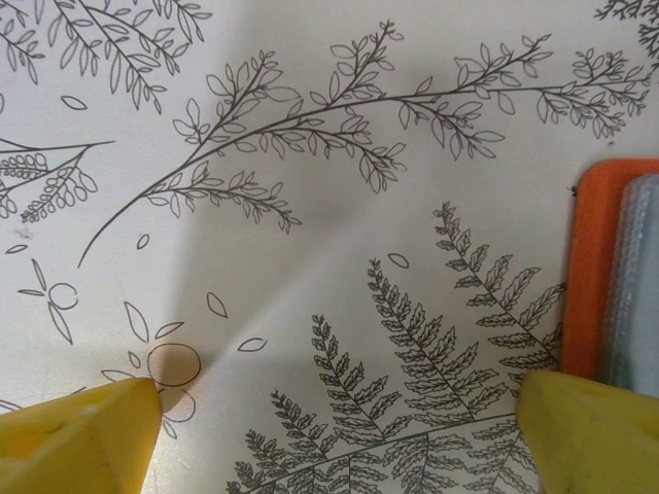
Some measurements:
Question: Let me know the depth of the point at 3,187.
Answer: About 9.1 centimeters

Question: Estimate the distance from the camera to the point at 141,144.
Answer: About 8.9 centimeters

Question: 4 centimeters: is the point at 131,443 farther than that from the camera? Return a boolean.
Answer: True

